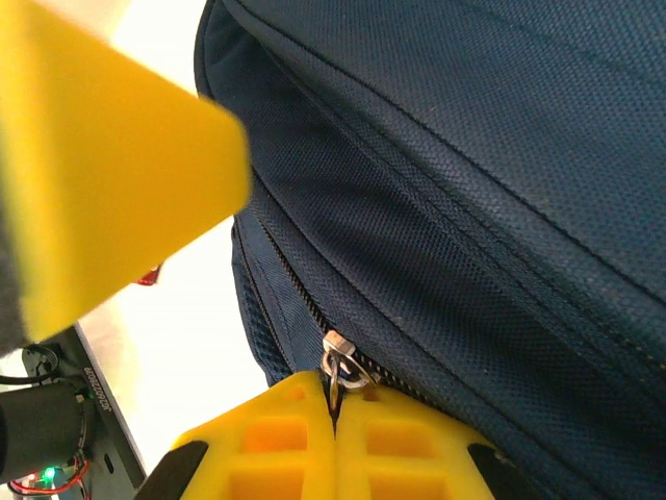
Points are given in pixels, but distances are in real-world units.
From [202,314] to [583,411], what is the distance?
0.821 ft

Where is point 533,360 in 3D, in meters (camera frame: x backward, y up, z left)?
(-0.072, -0.020, -0.036)

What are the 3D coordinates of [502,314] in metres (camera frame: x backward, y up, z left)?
(-0.074, -0.012, -0.031)

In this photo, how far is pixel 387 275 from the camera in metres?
0.085

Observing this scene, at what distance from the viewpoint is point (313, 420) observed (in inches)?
2.74

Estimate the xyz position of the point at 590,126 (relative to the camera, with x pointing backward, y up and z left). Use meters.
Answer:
(-0.067, 0.020, -0.043)

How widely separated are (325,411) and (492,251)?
1.60 inches

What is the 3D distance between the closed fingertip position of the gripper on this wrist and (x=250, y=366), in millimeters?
173

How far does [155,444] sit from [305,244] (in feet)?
0.884

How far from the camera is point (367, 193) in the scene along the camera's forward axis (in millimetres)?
93

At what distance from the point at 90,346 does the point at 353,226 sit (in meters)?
0.341

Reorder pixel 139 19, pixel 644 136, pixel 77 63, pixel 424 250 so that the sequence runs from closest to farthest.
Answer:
pixel 77 63, pixel 644 136, pixel 424 250, pixel 139 19

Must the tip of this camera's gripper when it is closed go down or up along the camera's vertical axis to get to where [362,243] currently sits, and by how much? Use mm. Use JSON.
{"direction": "up", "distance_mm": 35}

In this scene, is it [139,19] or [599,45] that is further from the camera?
[139,19]

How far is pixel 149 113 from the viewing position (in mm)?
51

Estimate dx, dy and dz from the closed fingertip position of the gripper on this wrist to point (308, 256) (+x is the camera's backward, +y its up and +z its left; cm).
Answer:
(-0.1, 3.2, 0.7)

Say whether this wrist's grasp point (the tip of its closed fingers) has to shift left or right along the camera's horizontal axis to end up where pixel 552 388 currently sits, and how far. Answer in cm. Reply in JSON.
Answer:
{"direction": "right", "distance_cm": 3.7}

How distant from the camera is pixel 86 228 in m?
0.046

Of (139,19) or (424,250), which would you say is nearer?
(424,250)

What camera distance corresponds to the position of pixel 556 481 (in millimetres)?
66

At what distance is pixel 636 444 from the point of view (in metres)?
0.066

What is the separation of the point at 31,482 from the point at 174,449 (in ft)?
1.322

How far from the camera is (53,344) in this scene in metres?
0.361

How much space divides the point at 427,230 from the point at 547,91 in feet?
0.107

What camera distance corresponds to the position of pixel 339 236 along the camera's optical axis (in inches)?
3.65

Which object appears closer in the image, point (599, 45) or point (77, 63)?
point (77, 63)

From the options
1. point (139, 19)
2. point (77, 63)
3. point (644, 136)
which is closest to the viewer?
point (77, 63)
